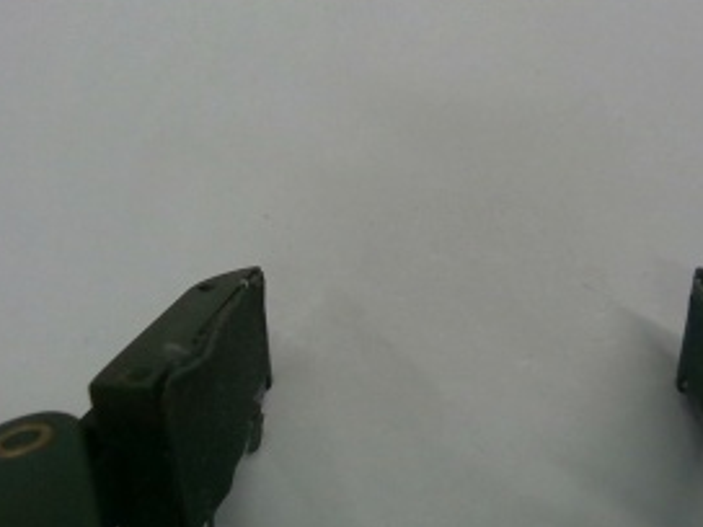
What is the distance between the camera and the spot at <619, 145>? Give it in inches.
about 5.3 inches
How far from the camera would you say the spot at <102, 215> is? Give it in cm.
about 13.9 centimeters
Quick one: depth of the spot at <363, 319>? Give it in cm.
about 12.0 centimeters
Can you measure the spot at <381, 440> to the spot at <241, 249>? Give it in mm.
about 53 millimeters
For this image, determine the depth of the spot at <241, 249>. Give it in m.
about 0.131 meters
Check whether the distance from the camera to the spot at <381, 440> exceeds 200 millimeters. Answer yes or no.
no
